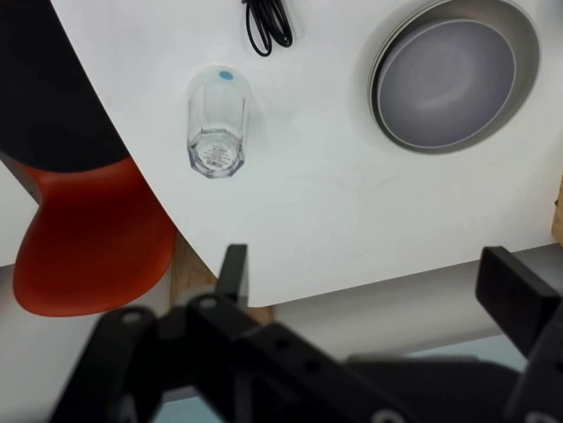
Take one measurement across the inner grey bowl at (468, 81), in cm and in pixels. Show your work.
Actual span ~ 21.4 cm
Opposite edges: (371, 76), (536, 76)
Span in pixels = 536 - 371 = 165 px
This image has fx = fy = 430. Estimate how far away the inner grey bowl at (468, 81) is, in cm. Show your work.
Depth = focal length * actual span / span in pixels = 430 * 21.4 / 165 = 55.8 cm
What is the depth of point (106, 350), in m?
0.096
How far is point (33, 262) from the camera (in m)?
0.935
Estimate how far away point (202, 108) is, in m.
0.530
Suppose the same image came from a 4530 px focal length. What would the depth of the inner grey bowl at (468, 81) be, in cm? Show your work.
Depth = focal length * actual span / span in pixels = 4530 * 21.4 / 165 = 587.5 cm
